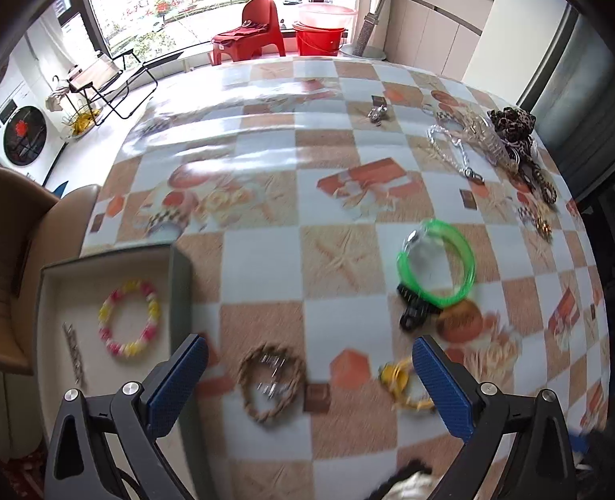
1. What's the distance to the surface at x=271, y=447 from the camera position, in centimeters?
13.9 centimeters.
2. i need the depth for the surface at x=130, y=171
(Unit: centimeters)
24.5 centimeters.
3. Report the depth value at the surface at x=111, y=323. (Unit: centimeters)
16.6 centimeters.
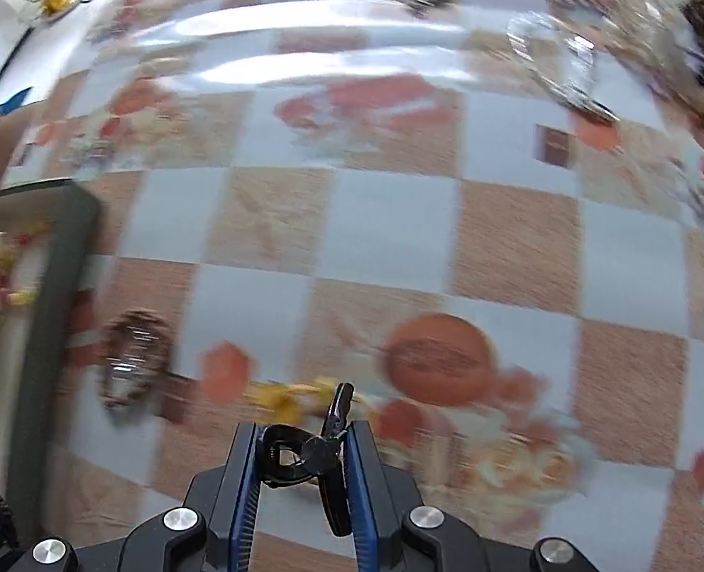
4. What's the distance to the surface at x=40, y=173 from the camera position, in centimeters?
29.9 centimeters.
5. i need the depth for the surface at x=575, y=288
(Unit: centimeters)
19.3 centimeters.
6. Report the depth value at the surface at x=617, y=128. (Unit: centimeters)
21.4 centimeters.
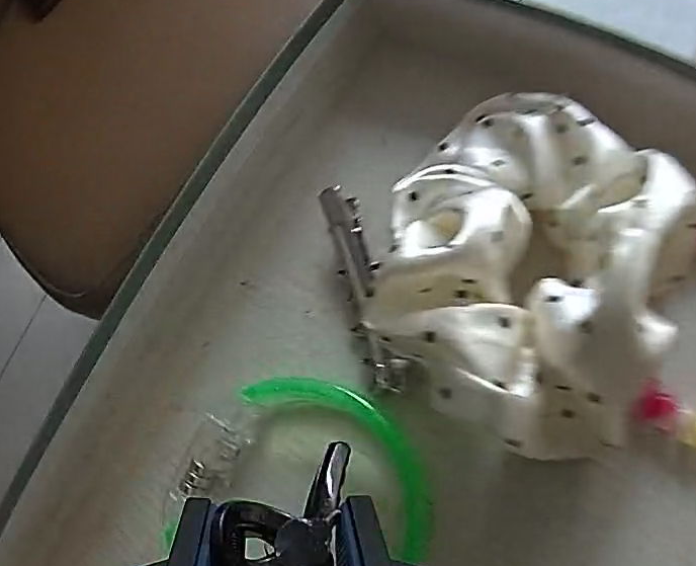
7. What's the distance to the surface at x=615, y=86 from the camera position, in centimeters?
16.1 centimeters.
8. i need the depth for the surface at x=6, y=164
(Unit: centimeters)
48.7 centimeters.
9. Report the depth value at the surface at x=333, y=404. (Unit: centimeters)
16.6 centimeters.
